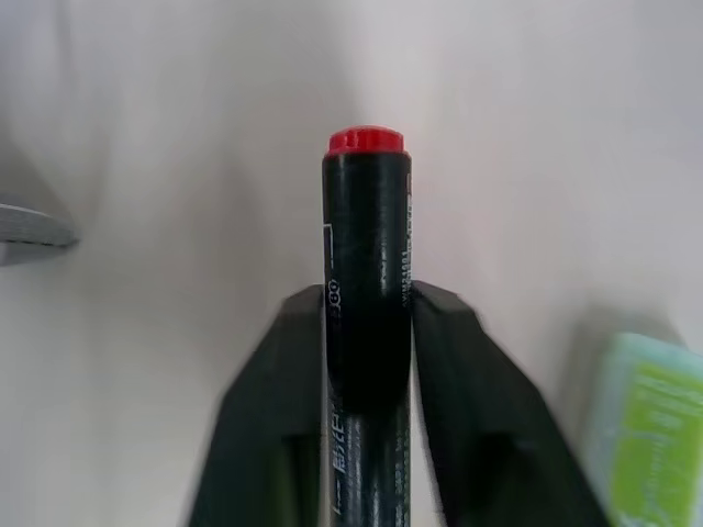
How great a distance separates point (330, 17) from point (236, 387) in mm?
143

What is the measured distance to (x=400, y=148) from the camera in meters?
0.091

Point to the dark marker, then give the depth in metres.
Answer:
[367,242], 0.086 metres

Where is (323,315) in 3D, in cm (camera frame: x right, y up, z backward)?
(-0.5, -1.1, -9.0)

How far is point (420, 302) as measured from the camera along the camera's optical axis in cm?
8.8

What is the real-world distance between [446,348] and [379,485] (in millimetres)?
41

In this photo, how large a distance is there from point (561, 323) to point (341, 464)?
0.089 m

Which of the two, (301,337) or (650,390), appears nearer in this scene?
(301,337)

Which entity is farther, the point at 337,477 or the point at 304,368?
the point at 337,477

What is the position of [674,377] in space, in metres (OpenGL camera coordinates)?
(0.097, -0.034, -0.126)

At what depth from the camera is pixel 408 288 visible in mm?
92

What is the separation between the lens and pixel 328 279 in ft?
0.300

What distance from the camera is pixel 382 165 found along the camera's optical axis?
0.085m

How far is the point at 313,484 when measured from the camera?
65 millimetres

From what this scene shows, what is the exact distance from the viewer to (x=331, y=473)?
0.311ft

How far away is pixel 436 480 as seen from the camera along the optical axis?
7.1 cm

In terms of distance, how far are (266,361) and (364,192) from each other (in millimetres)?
37

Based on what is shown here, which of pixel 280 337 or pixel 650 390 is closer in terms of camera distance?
pixel 280 337
